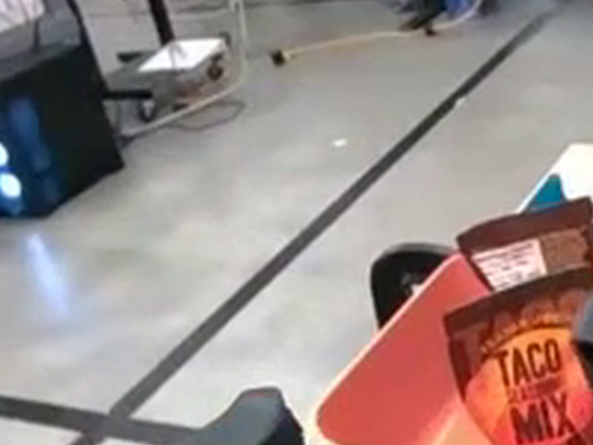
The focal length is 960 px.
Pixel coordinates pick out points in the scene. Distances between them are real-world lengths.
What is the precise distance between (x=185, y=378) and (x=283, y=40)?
301.5cm

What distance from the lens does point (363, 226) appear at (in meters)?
2.942

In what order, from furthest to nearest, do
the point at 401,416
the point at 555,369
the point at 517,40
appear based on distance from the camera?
the point at 517,40, the point at 401,416, the point at 555,369

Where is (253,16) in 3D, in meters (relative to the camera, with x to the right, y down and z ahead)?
(-0.212, -1.144, 5.545)

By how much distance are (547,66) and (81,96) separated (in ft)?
5.933

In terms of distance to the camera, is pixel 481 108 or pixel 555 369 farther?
pixel 481 108

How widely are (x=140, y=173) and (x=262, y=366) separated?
1.636m

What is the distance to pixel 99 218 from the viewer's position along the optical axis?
353.9cm

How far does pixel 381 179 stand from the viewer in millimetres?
3252

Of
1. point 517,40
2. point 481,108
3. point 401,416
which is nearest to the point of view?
point 401,416

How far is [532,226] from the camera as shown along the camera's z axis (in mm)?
546

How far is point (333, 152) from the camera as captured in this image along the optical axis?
3.556m

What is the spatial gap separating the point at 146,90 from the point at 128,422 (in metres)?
2.352

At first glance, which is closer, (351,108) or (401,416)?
(401,416)

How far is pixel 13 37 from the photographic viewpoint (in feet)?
12.339

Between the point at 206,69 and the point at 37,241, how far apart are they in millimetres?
1413

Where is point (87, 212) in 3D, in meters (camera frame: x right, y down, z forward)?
(-0.716, -0.032, 3.594)

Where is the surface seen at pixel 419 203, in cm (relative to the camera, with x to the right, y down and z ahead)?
(39.1, -6.0, 299.8)

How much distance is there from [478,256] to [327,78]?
3934 mm

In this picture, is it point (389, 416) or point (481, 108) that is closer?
point (389, 416)

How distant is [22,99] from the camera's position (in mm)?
3524

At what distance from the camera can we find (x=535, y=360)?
18.96 inches

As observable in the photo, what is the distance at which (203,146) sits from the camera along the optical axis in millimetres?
3952
